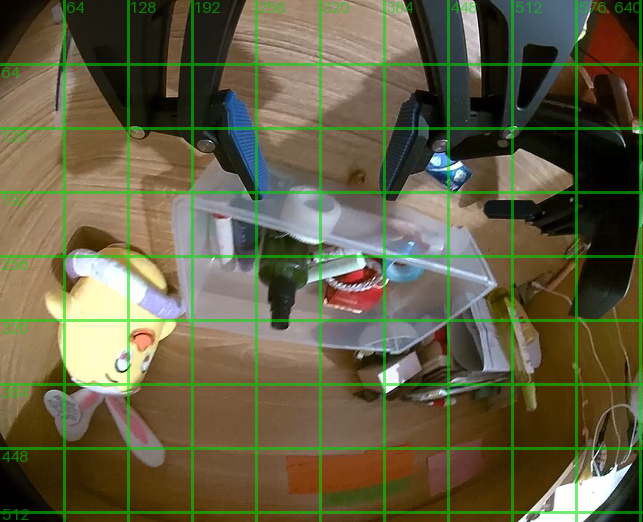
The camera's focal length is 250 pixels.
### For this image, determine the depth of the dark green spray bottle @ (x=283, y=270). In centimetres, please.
19.2

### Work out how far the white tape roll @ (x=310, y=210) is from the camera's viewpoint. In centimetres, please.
15.3

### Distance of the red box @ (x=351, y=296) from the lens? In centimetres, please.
27.4

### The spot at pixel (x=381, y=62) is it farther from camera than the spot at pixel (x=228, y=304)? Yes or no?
No

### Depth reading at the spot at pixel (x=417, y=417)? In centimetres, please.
34.6

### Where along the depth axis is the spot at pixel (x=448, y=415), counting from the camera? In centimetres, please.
35.9

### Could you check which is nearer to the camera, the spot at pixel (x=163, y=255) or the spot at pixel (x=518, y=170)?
spot at pixel (x=518, y=170)

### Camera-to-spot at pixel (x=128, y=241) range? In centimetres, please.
23.1

